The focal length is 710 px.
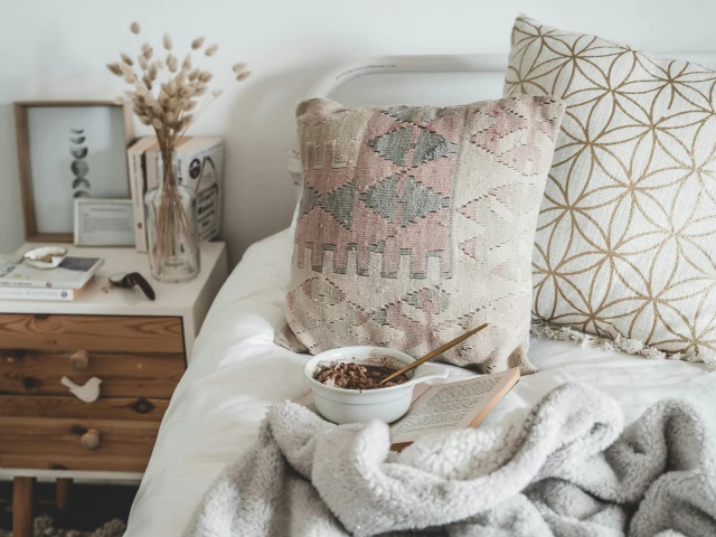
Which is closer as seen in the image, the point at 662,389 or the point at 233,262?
the point at 662,389

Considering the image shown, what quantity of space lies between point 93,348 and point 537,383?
851 mm

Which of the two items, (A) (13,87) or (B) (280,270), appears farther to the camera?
(A) (13,87)

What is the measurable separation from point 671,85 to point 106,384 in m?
1.15

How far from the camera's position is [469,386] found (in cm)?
90

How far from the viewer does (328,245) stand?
1.01 meters

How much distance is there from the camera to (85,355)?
1.36 m

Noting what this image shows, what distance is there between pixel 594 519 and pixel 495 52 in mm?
1120

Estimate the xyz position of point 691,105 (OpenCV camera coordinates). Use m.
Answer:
(0.51, -0.25, 1.09)

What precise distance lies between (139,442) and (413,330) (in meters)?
0.73

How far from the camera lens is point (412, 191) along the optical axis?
38.5 inches

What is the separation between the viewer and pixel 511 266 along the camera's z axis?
1.00 metres

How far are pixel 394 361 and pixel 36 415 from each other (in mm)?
871

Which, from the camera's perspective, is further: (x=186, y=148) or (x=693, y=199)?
(x=186, y=148)

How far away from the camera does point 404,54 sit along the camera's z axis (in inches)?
60.1

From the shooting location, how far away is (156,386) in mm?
1395

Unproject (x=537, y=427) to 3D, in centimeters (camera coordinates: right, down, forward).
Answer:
(16, 14, 63)

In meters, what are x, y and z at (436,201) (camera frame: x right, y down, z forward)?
(0.11, -0.09, 0.97)

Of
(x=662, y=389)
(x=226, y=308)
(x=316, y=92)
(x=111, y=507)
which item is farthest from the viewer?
(x=111, y=507)

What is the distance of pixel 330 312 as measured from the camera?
1.02 meters

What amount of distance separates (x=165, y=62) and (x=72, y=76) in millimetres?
230

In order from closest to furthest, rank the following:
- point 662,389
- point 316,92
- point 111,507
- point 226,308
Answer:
point 662,389 → point 226,308 → point 316,92 → point 111,507

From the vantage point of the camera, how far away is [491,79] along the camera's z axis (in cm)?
154
